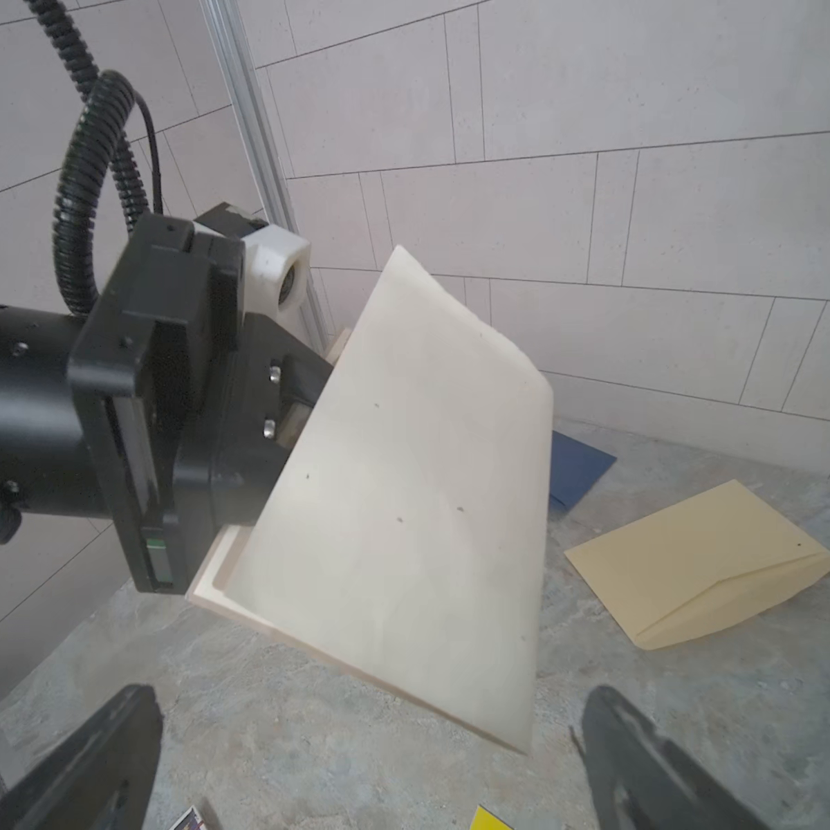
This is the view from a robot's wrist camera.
**Question:** Hey, how wide's the yellow envelope @ (713, 560)? Tell me briefly.
**Answer:** About 5.2 in, judging by the image.

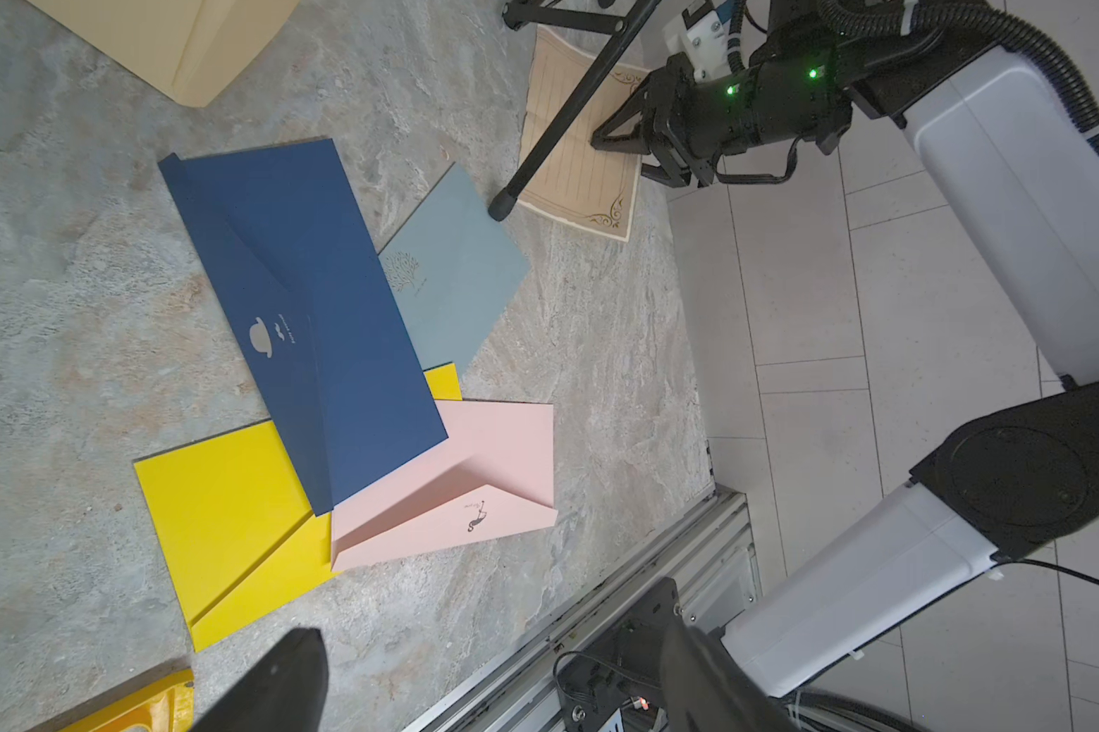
**Question:** Hey, how wide's the navy envelope @ (270, 215)? Tell me briefly.
**Answer:** About 4.2 in, judging by the image.

